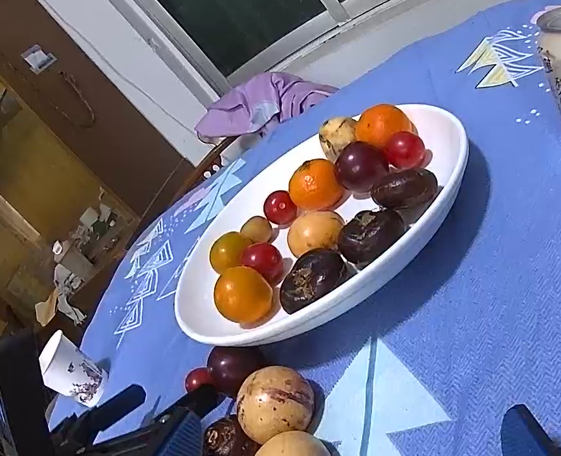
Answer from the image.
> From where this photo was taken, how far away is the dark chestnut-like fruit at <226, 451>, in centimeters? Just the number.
19.6
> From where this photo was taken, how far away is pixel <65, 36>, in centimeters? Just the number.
127.5
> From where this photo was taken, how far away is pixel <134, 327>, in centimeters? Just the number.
48.6
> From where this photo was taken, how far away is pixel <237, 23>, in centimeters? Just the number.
140.7
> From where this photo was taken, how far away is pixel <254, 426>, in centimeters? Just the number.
18.7
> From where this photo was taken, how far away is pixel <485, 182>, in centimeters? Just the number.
24.1
